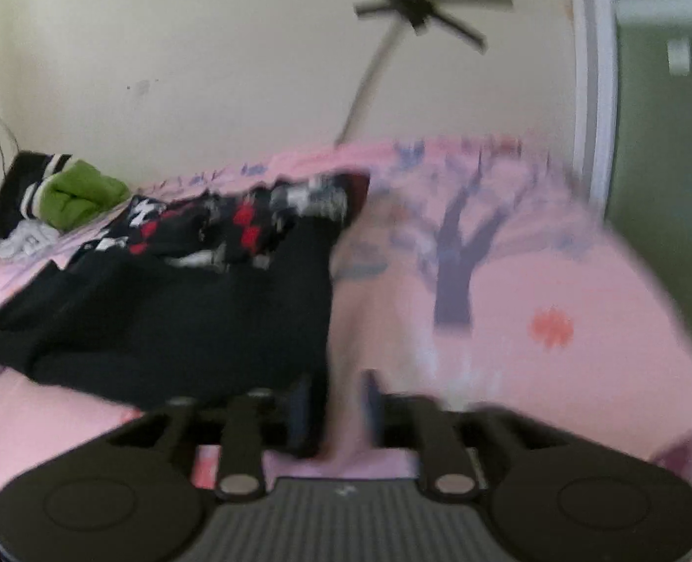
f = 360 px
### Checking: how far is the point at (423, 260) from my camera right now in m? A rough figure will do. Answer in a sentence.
I'd say 0.27 m.

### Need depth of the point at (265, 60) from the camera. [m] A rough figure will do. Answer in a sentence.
That's 0.52 m.

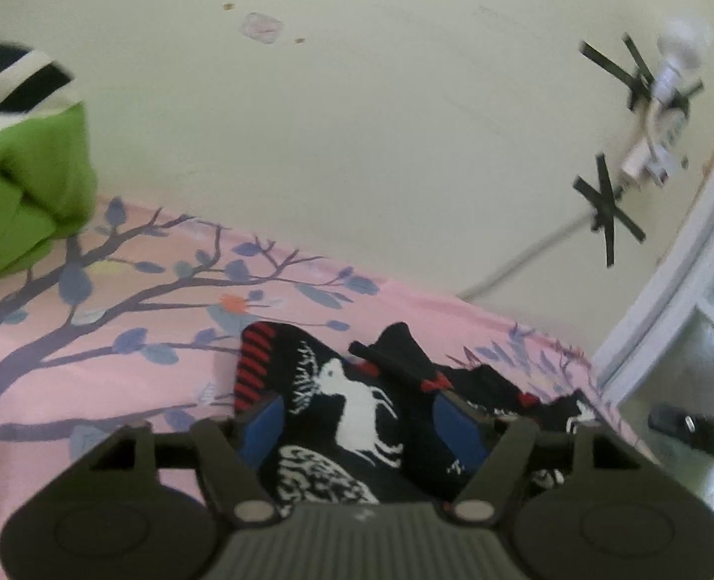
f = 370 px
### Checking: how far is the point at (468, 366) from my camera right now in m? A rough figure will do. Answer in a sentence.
I'd say 0.39 m.

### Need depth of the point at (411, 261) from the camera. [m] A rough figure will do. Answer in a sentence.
That's 0.45 m.

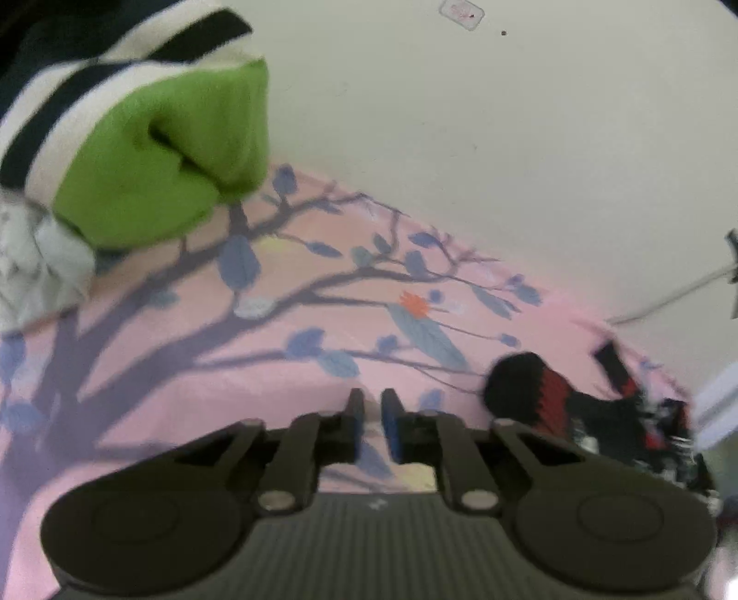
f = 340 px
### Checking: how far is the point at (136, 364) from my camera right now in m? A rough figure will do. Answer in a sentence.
I'd say 0.13 m.

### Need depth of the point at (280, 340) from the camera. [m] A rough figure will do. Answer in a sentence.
That's 0.18 m.

